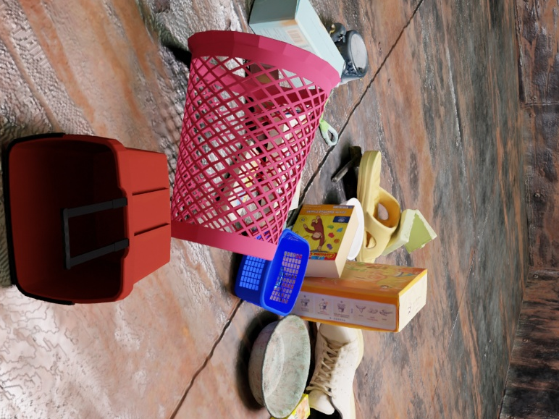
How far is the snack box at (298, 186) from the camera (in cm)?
98.1
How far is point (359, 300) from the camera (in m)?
1.026
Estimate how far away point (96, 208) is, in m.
0.506
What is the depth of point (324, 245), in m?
1.032
